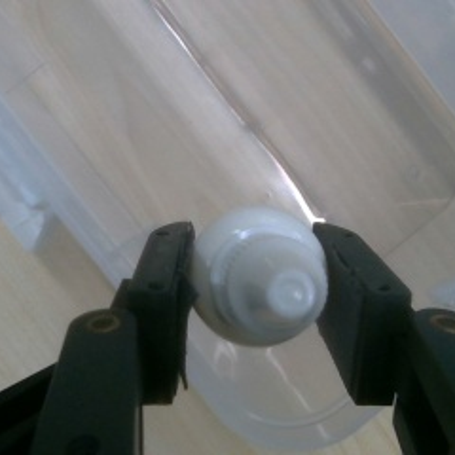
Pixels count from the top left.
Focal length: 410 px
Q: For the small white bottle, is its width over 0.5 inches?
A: yes
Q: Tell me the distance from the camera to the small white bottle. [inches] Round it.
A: 3 inches
